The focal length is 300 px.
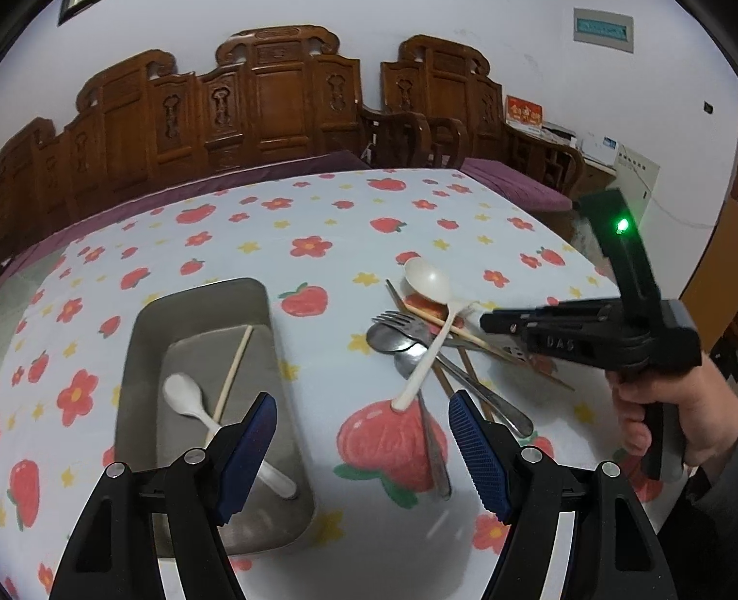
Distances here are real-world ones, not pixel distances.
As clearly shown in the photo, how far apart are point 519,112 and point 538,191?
760mm

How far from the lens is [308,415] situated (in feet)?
0.678

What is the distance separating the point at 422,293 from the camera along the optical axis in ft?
0.957

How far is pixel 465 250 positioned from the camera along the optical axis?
39.9cm

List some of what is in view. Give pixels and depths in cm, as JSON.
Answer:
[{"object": "small white spoon", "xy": [183, 392], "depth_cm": 19.2}, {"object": "steel tray", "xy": [194, 292], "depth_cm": 23.0}, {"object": "metal spoon", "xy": [383, 339], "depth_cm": 26.2}]

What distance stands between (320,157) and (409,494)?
3.968 ft

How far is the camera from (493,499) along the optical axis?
0.067m

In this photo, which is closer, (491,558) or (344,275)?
(491,558)

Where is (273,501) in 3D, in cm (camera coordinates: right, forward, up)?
(-6.2, 15.3, -12.9)

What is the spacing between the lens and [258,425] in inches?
3.70

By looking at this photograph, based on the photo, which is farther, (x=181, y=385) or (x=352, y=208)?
(x=352, y=208)

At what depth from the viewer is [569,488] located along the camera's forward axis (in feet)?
0.192

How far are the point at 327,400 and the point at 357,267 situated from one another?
178 mm

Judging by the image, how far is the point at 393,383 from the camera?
0.233m

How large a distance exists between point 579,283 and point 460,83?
1.349 metres

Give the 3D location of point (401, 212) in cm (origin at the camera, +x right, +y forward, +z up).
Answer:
(5.4, 47.9, 14.5)

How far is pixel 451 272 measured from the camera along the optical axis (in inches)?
13.99

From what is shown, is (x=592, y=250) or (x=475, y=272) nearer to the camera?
(x=475, y=272)
